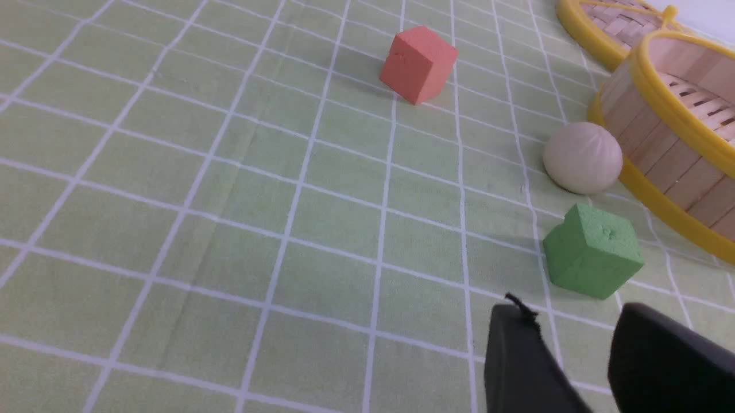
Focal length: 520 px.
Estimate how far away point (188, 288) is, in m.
0.212
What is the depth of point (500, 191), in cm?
32.7
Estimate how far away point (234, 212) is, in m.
0.246
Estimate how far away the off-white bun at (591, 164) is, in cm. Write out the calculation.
Actual span ≈ 5.1 cm
Edges: (551, 135), (615, 181)
Span in pixels = √((615 - 551)² + (181 - 135)²) = 79 px
Depth = focal length · actual span / span in pixels = 520 · 5.1 / 79 = 33.6 cm
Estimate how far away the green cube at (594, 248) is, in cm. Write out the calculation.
Actual span ≈ 4.7 cm
Edges: (578, 292), (608, 212)
Span in pixels = √((608 - 578)² + (292 - 212)²) = 85 px
Depth = focal length · actual span / span in pixels = 520 · 4.7 / 85 = 28.8 cm
